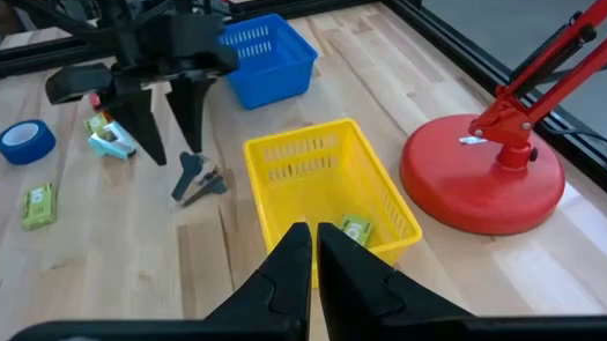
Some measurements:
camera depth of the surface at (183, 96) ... 36.0 centimeters
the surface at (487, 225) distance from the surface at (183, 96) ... 30.1 centimeters
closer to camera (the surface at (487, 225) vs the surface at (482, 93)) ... The surface at (487, 225)
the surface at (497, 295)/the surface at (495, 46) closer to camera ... The surface at (497, 295)
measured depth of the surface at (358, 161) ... 35.8 centimeters
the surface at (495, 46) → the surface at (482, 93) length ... 180.2 centimeters
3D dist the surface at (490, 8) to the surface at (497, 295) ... 249.9 centimeters
